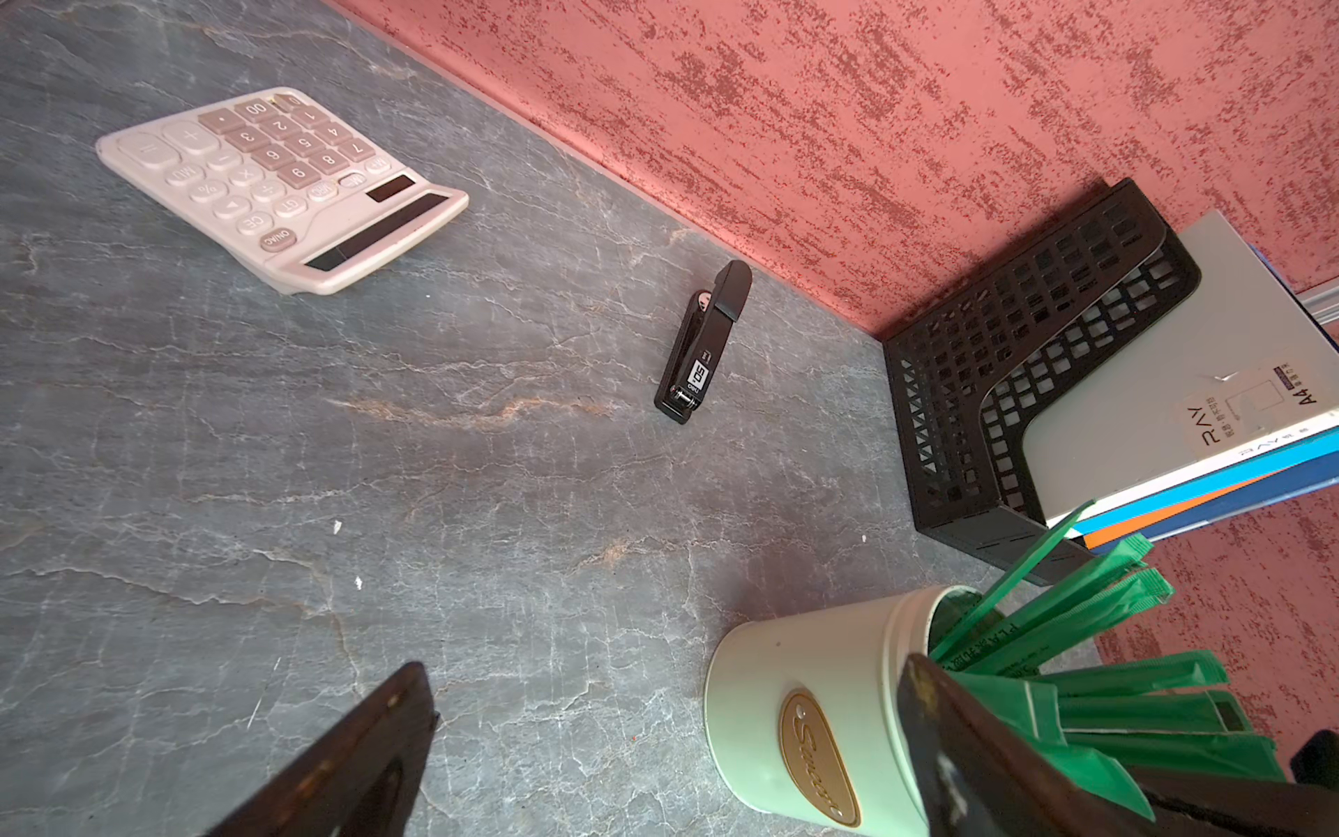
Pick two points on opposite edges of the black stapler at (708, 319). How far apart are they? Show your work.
Actual size ≈ 14.6 cm
Edges: (668, 414), (735, 260)
Apparent size = √((735 − 668)² + (414 − 260)²) = 168 px
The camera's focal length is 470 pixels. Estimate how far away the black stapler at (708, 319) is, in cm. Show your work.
Distance = focal length × actual size / apparent size = 470 × 14.6 / 168 = 40.8 cm
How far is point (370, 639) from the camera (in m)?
0.23
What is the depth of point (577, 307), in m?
0.38
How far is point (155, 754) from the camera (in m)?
0.18
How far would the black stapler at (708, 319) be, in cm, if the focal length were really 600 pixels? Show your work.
Distance = focal length × actual size / apparent size = 600 × 14.6 / 168 = 52.1 cm
